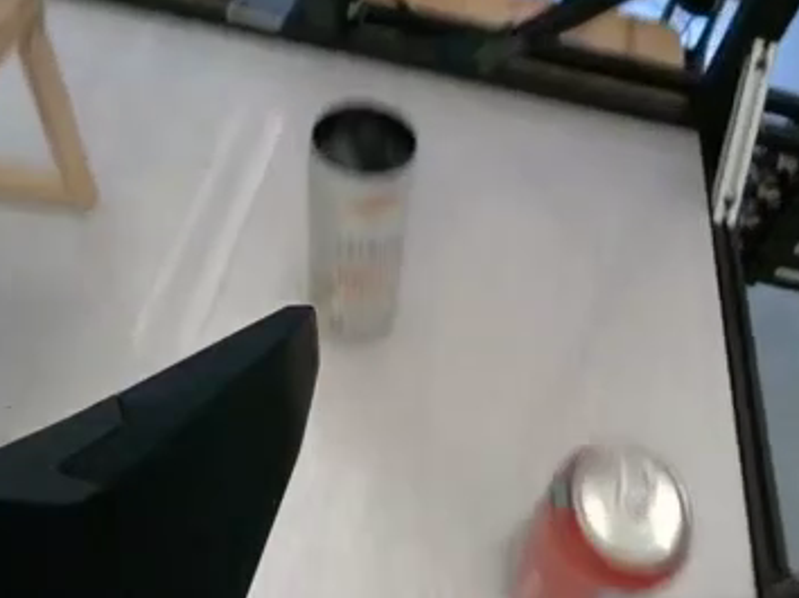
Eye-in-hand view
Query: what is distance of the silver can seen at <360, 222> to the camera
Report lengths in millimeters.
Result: Around 386 mm.
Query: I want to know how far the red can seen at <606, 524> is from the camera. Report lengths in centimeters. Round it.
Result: The depth is 30 cm.
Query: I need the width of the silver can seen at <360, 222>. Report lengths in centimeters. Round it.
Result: Around 5 cm across.
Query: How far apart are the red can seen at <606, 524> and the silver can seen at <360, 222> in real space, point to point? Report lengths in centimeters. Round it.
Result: Around 19 cm, point to point.
